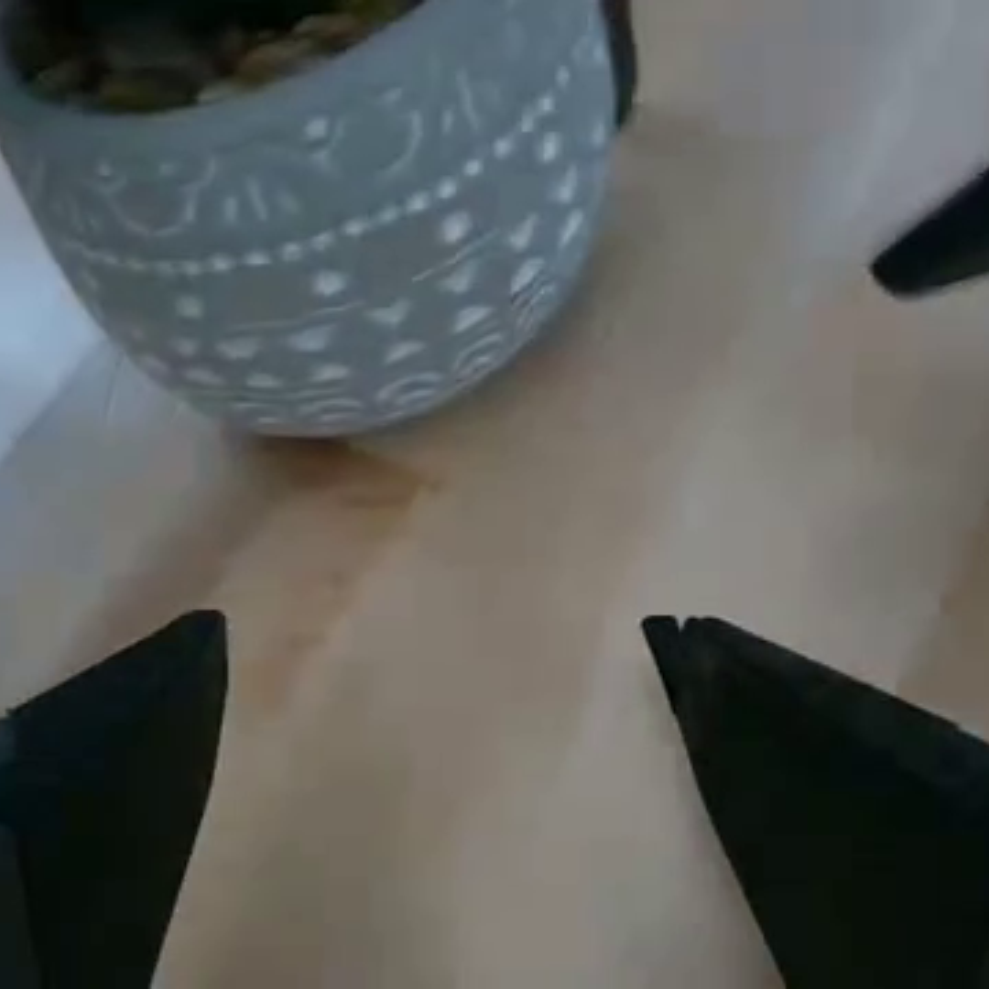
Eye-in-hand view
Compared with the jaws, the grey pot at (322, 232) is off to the left.
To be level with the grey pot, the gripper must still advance 3.2 cm.
